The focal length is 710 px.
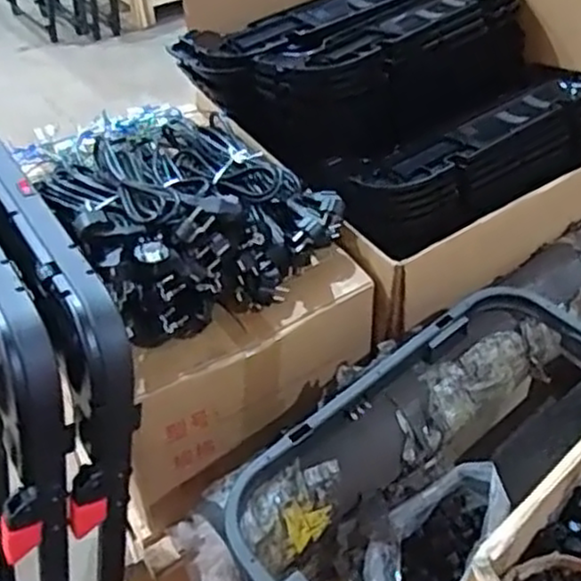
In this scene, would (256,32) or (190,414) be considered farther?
(256,32)

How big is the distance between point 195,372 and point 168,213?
0.599 feet

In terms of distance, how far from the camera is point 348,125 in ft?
3.33

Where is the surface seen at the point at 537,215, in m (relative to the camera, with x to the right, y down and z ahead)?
(0.361, -0.108, 1.000)

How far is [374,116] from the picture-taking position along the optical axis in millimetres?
1008

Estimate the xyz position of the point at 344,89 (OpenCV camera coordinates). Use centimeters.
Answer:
(7.8, -29.0, 99.8)

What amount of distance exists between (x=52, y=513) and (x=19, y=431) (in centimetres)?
10.6

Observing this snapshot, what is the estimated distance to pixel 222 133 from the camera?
1.07 m

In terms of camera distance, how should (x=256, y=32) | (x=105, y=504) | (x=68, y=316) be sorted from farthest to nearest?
(x=256, y=32) > (x=105, y=504) > (x=68, y=316)

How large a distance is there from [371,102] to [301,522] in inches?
22.49

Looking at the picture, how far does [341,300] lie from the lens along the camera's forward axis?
887 mm

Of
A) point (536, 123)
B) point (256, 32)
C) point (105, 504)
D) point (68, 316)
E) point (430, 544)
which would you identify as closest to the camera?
point (68, 316)

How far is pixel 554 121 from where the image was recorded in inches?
39.71

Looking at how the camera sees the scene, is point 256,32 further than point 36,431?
Yes

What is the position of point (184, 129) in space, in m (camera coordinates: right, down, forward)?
(-0.157, -0.241, 1.062)

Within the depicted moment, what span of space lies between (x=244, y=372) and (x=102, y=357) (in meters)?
0.17

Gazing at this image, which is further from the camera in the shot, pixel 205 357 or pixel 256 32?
pixel 256 32

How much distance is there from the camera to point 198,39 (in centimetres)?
115.7

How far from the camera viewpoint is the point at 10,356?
737 mm

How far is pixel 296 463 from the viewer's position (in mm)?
793

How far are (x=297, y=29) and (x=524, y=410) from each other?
707 millimetres

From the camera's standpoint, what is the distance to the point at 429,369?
2.853 ft

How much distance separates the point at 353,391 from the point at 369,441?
2.70 inches
